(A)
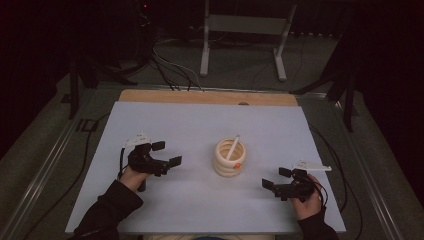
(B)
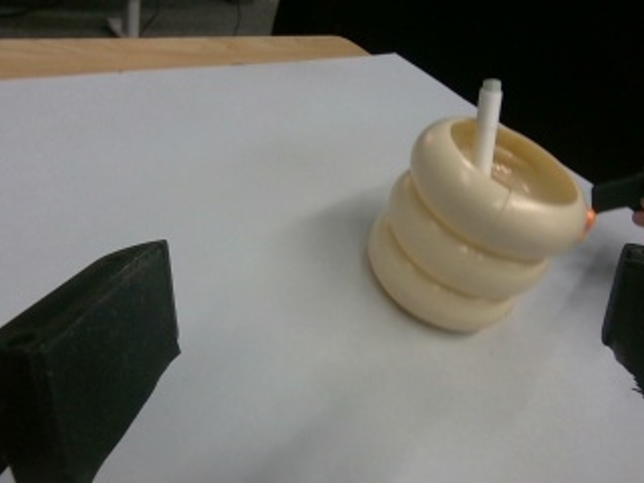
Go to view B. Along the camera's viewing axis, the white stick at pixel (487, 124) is 9.5 inches out.
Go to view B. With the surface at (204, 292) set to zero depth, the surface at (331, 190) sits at 4.0 inches.
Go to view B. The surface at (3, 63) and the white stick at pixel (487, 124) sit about 14.5 inches from each other.
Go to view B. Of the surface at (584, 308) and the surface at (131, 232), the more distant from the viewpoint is the surface at (584, 308).
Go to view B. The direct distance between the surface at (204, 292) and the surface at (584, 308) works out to 11.1 inches.
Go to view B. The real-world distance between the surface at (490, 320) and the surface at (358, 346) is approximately 3.2 inches.
